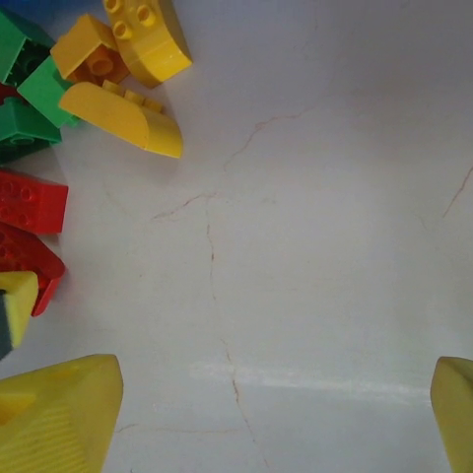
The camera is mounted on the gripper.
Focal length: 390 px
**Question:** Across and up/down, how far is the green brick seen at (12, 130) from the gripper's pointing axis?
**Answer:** Left: 0.153 meters and up: 0.027 meters.

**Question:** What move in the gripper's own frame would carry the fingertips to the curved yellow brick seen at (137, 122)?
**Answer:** Left: 0.070 meters, up: 0.036 meters and forward: 0.128 meters.

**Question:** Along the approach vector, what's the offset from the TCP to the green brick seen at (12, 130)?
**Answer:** 0.156 meters.

